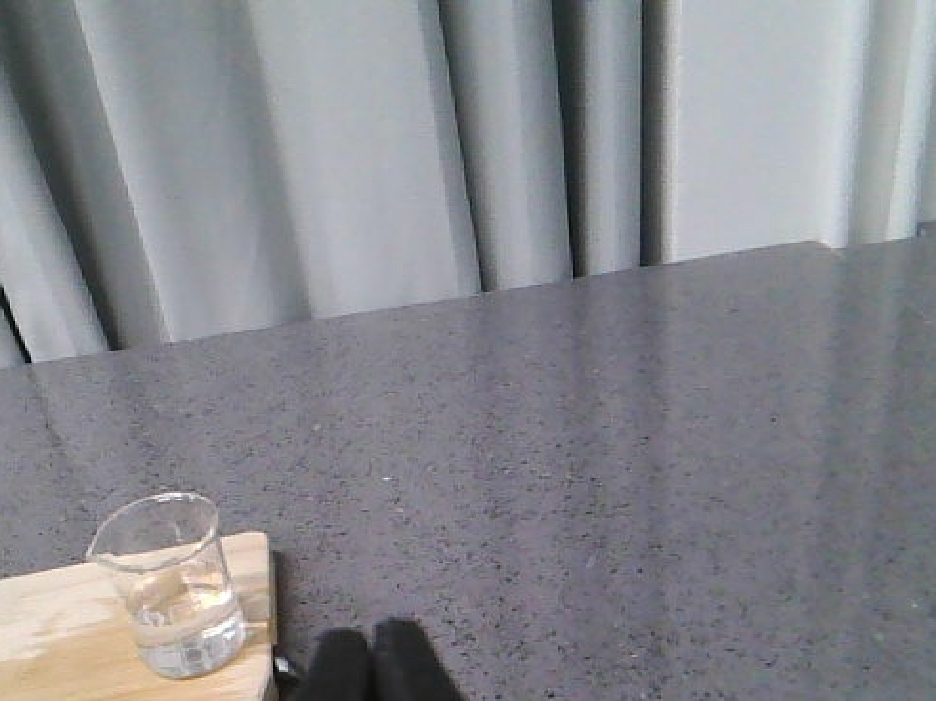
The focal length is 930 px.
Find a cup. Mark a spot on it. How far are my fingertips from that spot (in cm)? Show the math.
Where the fingertips would meet: pixel (385, 692), depth ≈ 11.7 cm
Cup: pixel (157, 549), depth ≈ 37.4 cm
Ahead = object depth − fingertip depth = 37.4 − 11.7 = 25.7 cm
Right of the fingertips ≈ -9.0 cm
Down from the fingertips ≈ 1.2 cm
Total distance = √(ahead² + right² + down²) = √(25.7² + (-9.0)² + 1.2²) = 27.3 cm
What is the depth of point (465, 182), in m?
0.694
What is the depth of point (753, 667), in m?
0.364
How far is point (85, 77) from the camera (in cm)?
65.4
